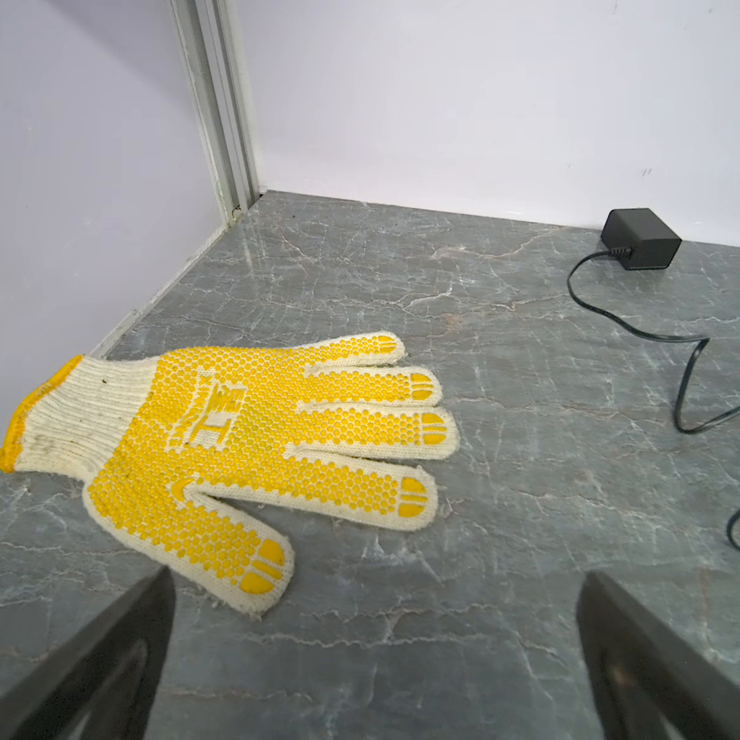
Still short of the black plug at <639, 240> after the jaws advance 20 in straight ahead?
Answer: nope
Report the distance the yellow glove at <192, 425> lies ahead of the fingertips along the gripper's heading.
Answer: about 5.1 in
The black plug at <639, 240> is on the left or the right of the end effector?
Answer: right
So is the yellow glove at <192, 425> left of the fingers, or right of them?
Answer: left
